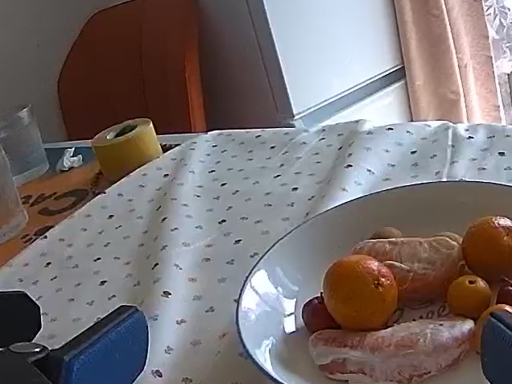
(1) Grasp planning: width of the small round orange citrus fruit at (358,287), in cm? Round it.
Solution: My estimate is 4 cm.
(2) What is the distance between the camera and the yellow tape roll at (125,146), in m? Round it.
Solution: The yellow tape roll at (125,146) sits about 0.68 m away.
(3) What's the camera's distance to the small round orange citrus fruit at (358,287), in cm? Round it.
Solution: Roughly 32 cm from the viewpoint.
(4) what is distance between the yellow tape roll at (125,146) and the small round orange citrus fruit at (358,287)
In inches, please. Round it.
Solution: The distance is about 17 in.
